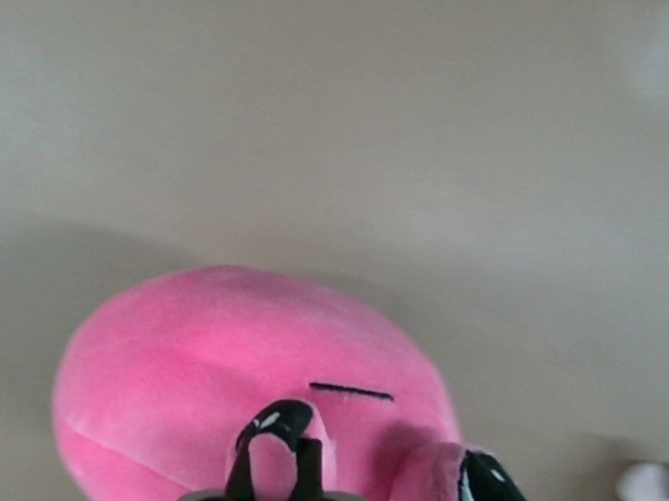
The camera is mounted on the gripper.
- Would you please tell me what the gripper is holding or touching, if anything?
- It appears to be touching a small part of the pink plush that sticks out between its fingers.
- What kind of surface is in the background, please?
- A plain, smooth greyish-beige surface
- Note to self: check how much farther pixel 478,143 is from the camera than the pink toy located at 226,379. A rough figure will do. Write numbers in words.
- Twenty-five centimetres.
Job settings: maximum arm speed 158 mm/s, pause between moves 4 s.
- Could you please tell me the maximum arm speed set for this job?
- The maximum arm speed is 158 mm/s.
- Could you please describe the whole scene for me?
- A rounded pink plush item with a short black stitched line and black-and-white patterned ends lies in the lower part of the view. Dark gripper parts are visible at the bottom edge, in front of the plush. The rest is mostly a plain greyish-beige surface, with part of a whitish object at the lower right corner.
- What's the distance from my viewpoint to pixel 135,330? A rough figure will do. Write numbers in words.
- Twenty centimetres.
